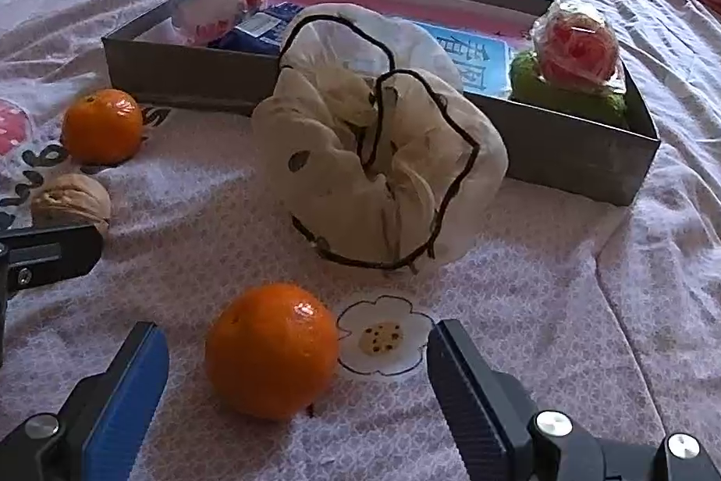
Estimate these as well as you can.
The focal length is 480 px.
(1) Planning a pinch grasp on the orange at (x=271, y=350): how wide is it in centimetres?
Solution: 3.6 centimetres
(2) What distance separates the orange at (x=271, y=350) from the camera in centimetres?
Solution: About 11.7 centimetres from the camera.
